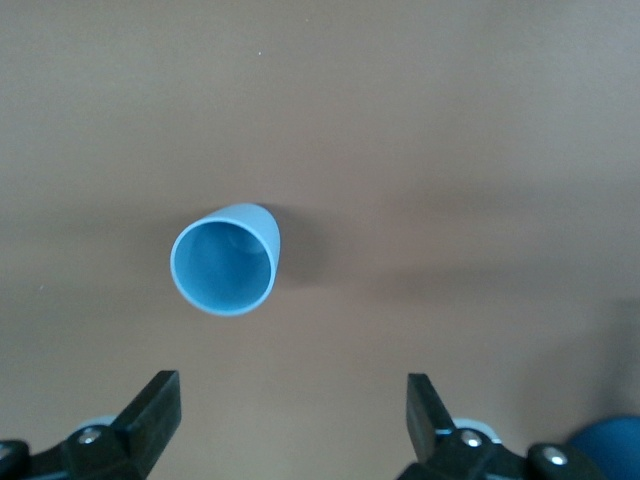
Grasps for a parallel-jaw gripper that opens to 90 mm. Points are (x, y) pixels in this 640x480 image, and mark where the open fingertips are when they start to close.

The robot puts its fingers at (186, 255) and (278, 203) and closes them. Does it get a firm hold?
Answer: No

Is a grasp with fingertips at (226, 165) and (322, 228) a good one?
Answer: No

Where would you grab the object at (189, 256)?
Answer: [[184, 226], [276, 289]]

